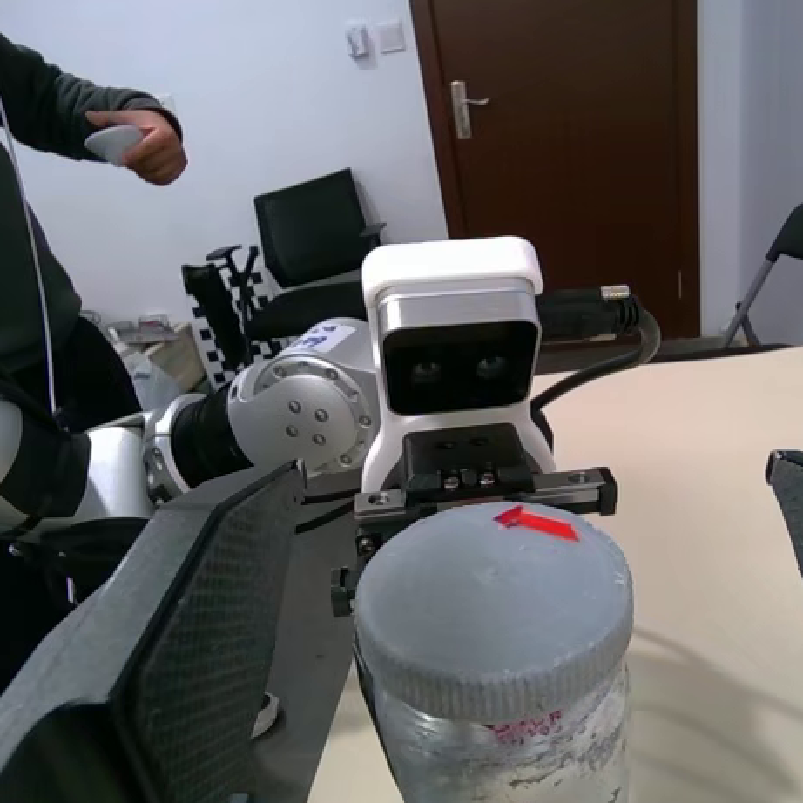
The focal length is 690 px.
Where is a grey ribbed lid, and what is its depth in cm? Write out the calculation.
Location: (488, 622)
Edge pixels: (356, 613), (631, 613)
Apparent size = 631 - 356 = 275 px
Physical size ≈ 4.9 cm
Distance from the camera = focal length · physical size / apparent size = 690 · 4.9 / 275 = 12.3 cm
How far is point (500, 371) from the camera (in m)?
0.192
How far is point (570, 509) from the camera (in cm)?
20.0
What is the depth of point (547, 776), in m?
0.116
